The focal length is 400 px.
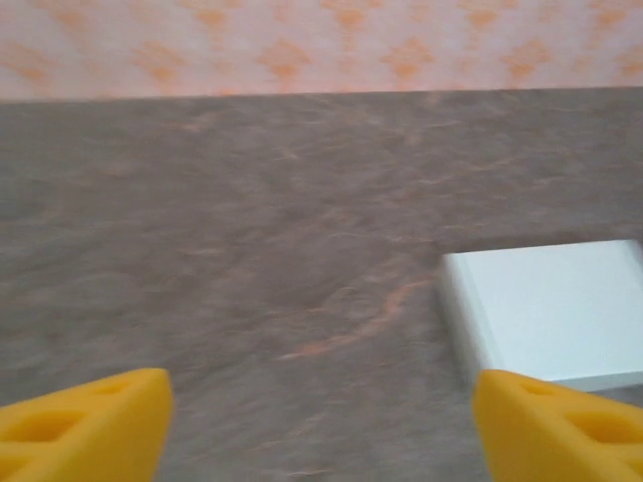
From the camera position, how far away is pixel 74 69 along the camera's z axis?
438mm

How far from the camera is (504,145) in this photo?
17.19 inches

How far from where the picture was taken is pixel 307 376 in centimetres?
29.7

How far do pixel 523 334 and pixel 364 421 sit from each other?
128 mm

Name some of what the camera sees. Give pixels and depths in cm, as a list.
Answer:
- paper box (553, 310): 28.5 cm

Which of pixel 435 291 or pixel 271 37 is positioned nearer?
pixel 435 291

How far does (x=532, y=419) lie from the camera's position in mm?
70

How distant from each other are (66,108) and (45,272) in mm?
220

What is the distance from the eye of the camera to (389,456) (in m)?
0.270

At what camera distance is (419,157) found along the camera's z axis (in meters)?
0.423

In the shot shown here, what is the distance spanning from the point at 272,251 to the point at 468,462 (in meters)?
0.220

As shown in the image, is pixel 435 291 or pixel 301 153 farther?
pixel 301 153

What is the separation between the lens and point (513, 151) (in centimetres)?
43.2

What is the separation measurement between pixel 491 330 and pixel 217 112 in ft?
1.188

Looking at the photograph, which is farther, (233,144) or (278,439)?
(233,144)

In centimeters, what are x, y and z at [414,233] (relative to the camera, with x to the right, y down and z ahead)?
(9.2, -0.8, 37.0)

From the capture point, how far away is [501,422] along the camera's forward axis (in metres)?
0.082

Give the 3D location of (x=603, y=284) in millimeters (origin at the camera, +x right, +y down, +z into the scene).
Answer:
(219, 33, 299)
